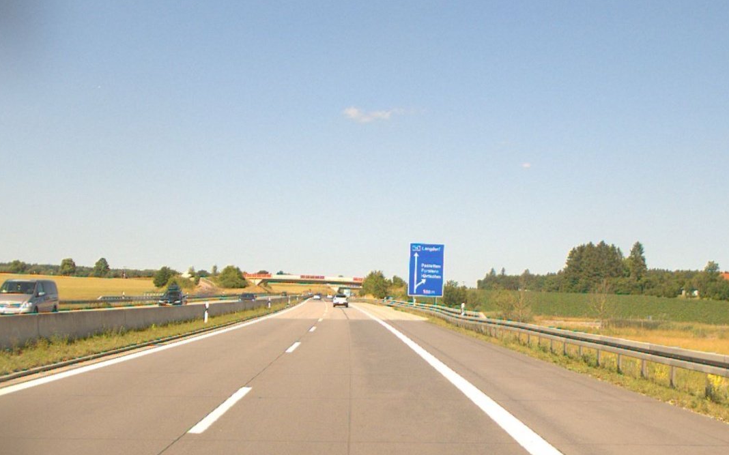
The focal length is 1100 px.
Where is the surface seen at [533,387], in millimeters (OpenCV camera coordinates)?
(2929, 2634, 18891)

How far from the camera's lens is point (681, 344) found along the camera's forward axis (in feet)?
63.5

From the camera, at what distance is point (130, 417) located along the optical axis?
13727 mm

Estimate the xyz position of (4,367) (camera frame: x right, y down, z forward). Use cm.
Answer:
(-676, 252, 2075)

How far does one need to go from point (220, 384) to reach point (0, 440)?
7350 mm

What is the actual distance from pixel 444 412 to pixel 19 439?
5.56 meters

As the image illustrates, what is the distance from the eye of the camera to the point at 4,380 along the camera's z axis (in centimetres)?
1976

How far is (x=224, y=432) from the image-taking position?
1222cm

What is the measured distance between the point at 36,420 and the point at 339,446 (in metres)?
4.31

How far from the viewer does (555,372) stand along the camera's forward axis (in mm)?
22657

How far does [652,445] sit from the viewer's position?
1136 cm

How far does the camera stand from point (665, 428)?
13.0m

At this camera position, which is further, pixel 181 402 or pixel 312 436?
pixel 181 402

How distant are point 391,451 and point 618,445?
8.13ft

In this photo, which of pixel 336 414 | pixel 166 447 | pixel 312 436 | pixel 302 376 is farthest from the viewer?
pixel 302 376

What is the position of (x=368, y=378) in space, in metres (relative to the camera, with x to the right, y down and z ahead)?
(0.07, 2.65, 20.17)

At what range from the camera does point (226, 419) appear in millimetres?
13609

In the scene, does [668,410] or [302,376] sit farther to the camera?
[302,376]

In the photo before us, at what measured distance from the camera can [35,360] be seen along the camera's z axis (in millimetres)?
22632

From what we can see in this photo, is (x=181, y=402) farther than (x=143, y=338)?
No

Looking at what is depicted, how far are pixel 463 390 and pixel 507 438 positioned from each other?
612 centimetres

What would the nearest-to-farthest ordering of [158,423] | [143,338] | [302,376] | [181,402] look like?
1. [158,423]
2. [181,402]
3. [302,376]
4. [143,338]

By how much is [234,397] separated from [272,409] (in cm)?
186
